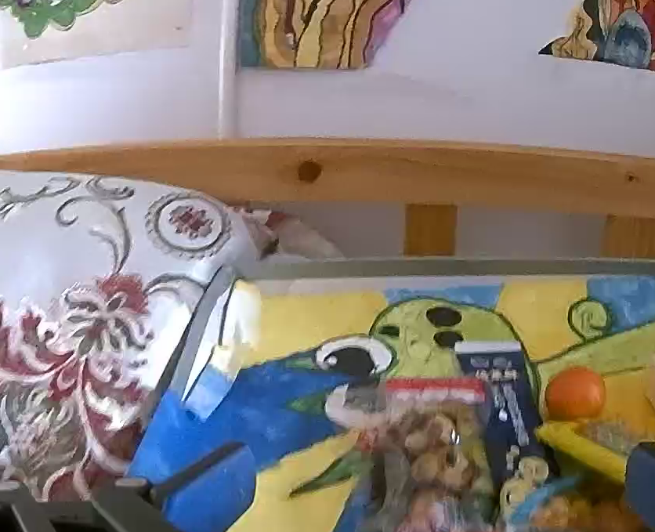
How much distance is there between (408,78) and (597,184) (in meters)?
0.202

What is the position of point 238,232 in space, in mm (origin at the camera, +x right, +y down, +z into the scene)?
(-72, -27, 463)

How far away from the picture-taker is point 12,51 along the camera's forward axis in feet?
1.847

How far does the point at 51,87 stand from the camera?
57.1 cm

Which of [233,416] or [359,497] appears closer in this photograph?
[359,497]

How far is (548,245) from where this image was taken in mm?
497

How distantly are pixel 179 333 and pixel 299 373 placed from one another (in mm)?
83

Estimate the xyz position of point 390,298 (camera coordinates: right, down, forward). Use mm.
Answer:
(46, 24, 428)

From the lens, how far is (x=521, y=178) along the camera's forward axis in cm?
47.7

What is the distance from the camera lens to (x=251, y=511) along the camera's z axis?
0.285 meters

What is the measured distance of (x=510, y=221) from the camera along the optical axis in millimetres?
494

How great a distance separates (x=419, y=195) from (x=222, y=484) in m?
0.403

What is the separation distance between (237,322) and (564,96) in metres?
0.370

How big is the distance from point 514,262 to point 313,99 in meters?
0.256

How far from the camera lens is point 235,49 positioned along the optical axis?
53.8cm

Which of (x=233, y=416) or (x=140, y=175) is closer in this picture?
(x=233, y=416)

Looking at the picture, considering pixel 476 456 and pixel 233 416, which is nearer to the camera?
pixel 476 456

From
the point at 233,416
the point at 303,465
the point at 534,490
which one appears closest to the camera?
the point at 534,490

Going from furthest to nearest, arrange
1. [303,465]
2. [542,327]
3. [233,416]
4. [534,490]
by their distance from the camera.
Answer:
1. [542,327]
2. [233,416]
3. [303,465]
4. [534,490]

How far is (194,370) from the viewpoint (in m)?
0.357

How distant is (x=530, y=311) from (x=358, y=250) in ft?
0.577

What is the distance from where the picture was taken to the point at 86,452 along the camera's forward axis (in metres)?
0.285

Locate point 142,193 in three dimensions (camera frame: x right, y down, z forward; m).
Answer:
(-0.146, -0.057, 0.437)
